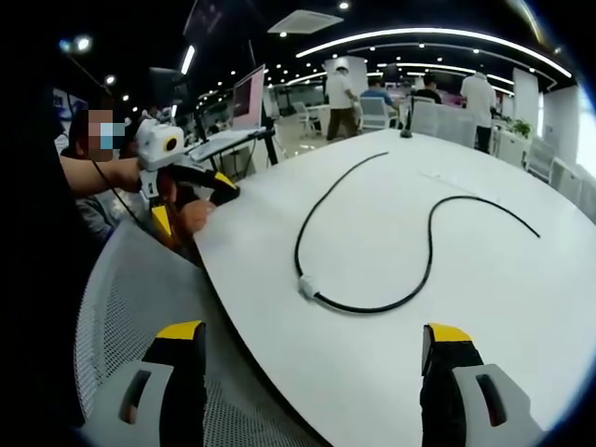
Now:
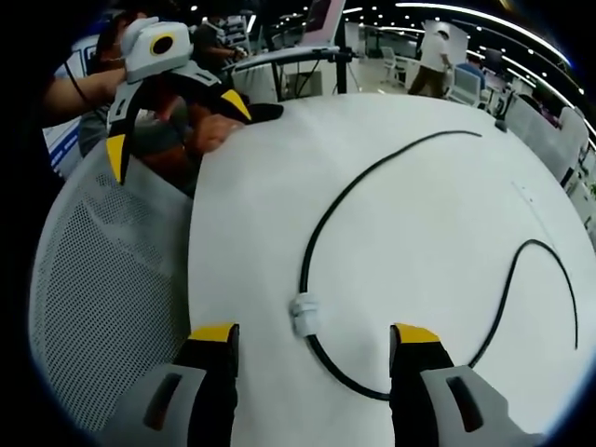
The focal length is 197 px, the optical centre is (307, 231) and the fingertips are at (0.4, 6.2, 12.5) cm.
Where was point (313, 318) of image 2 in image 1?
[313, 283]
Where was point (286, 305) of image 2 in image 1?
[295, 289]
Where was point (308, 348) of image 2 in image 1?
[318, 303]
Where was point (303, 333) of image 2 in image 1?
[311, 295]
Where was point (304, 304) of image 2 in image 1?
[305, 279]
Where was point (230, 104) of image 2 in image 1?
[223, 183]
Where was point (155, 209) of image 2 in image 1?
[175, 273]
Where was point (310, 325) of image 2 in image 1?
[313, 287]
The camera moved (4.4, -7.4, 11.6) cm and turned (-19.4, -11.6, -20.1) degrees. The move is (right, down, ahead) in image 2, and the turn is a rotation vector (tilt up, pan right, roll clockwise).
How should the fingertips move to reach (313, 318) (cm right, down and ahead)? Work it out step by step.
Match in image 1: (313, 283)
Lens distortion: small
Without the rotation = (313, 283) rotated by (19.4, 11.6, 20.1) degrees = (346, 222)
Parallax in y = 222 - 318 = -96 px
Pixels from centre = 222 - 231 = -9 px
Depth = (focal length · move down - pixels from centre · move ahead) / parallax = (197 · (-7.4) - (-9) · 11.6) / (-96) = (-1457.8 - (-104.4)) / (-96) = -1353.4 / (-96) = 14.1 cm
Right of the camera ≈ 0.5 cm
Down from the camera ≈ 6.7 cm
From the fingertips = (right, down, depth) - fingertips = (0.5, 6.7, 14.1) - (0.4, 6.2, 12.5) = (0.1, 0.5, 1.6) cm
Would the fingertips close on that exact spot? no
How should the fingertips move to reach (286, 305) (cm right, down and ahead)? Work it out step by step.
Match in image 1: (295, 289)
Lens distortion: small
Without the rotation = (295, 289) rotated by (19.4, 11.6, 20.1) degrees = (327, 221)
Parallax in y = 221 - 305 = -84 px
Pixels from centre = 221 - 231 = -10 px
Depth = (focal length · move down - pixels from centre · move ahead) / parallax = (197 · (-7.4) - (-10) · 11.6) / (-84) = (-1457.8 - (-116)) / (-84) = -1341.8 / (-84) = 16.0 cm
Right of the camera ≈ -1.8 cm
Down from the camera ≈ 6.4 cm
From the fingertips = (right, down, depth) - fingertips = (-1.8, 6.4, 16.0) - (0.4, 6.2, 12.5) = (-2.2, 0.2, 3.5) cm
Would the fingertips close on that exact spot? no
